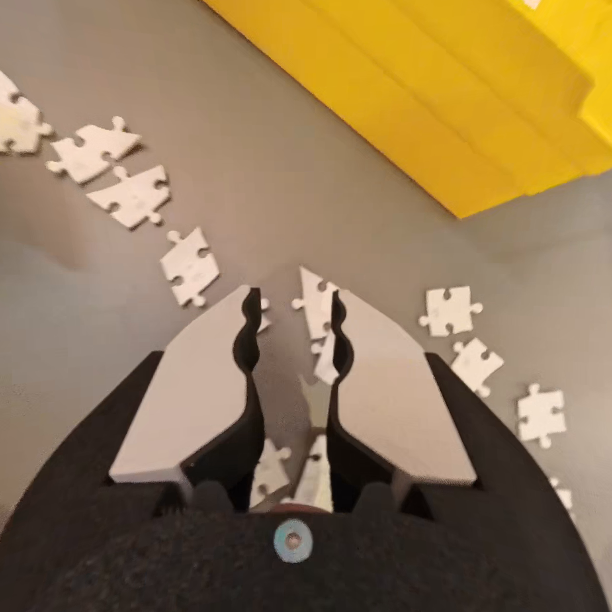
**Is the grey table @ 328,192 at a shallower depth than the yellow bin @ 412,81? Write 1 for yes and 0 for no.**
0

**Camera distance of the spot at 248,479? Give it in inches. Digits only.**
6.5

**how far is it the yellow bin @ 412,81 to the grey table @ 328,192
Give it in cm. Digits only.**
6.6

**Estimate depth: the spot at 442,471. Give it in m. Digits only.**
0.062

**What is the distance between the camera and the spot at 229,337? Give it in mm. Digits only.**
96

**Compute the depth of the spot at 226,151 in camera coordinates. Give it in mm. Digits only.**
182

